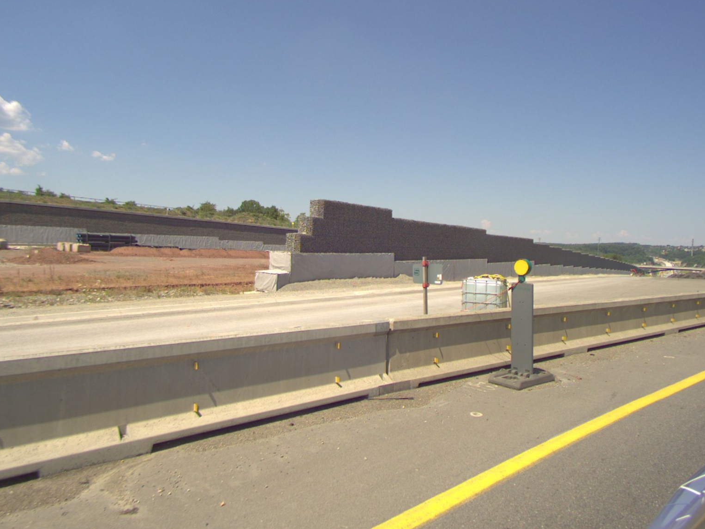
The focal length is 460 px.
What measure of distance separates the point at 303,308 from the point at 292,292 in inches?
198

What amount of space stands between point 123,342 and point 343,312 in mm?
6614

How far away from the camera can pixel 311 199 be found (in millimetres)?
26681

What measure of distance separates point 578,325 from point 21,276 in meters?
27.0

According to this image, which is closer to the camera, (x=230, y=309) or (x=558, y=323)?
(x=558, y=323)

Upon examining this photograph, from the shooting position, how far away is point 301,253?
24.4 m

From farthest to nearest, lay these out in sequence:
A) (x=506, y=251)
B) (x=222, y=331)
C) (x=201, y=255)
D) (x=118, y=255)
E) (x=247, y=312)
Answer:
(x=201, y=255) → (x=506, y=251) → (x=118, y=255) → (x=247, y=312) → (x=222, y=331)

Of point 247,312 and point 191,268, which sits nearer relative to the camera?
point 247,312

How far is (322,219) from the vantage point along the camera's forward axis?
26.2m

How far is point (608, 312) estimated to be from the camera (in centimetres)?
854

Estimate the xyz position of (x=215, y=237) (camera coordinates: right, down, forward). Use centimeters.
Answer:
(-2154, -401, 7057)

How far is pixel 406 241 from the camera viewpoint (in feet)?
114

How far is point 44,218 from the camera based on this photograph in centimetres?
5083

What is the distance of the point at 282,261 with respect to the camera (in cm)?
2406

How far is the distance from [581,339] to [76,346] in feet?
27.6

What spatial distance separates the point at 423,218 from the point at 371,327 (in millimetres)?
27237

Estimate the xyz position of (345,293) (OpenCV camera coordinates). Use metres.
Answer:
(-0.31, 1.24, 20.20)

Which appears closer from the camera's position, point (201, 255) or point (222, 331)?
point (222, 331)

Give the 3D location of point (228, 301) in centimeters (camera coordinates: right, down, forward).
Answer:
(-419, 121, 1526)

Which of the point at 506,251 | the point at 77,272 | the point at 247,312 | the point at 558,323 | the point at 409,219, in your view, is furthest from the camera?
the point at 506,251

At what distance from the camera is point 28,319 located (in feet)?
33.7

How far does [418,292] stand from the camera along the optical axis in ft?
71.5

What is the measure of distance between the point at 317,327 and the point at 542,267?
212ft
